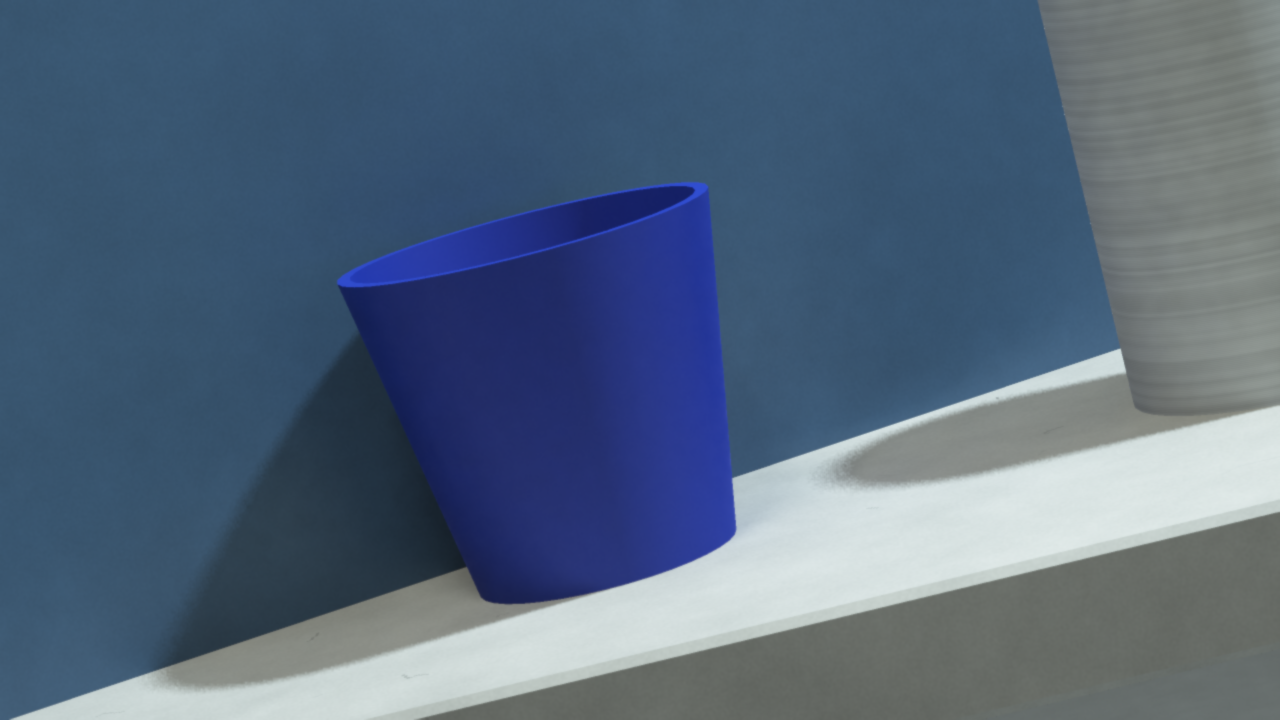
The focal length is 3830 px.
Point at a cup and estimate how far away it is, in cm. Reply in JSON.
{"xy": [562, 388], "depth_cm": 83.1}
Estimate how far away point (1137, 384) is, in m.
0.887
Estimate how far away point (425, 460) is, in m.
0.858
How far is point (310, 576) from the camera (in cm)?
89.8
